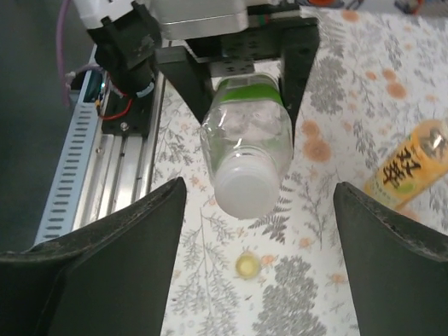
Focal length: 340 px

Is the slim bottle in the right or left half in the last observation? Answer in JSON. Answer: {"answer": "right"}
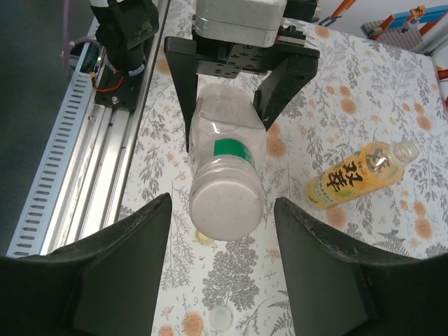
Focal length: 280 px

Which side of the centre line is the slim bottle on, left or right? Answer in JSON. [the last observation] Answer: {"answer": "right"}
